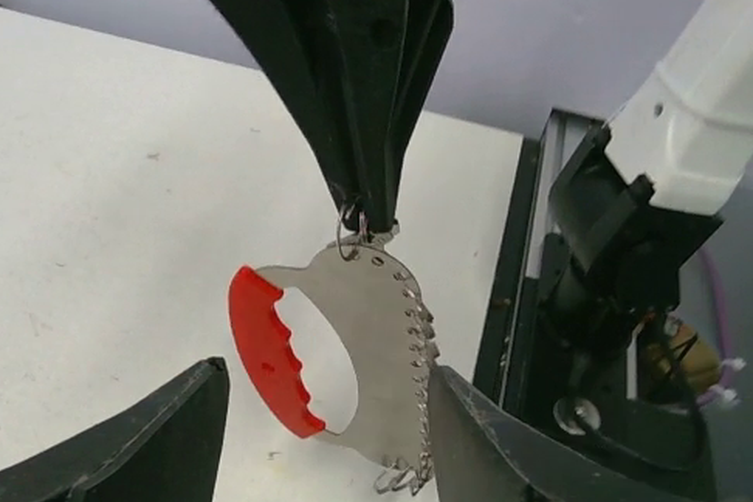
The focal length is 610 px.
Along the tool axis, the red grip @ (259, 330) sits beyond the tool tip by 75 millimeters.
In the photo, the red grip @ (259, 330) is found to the left of the gripper.
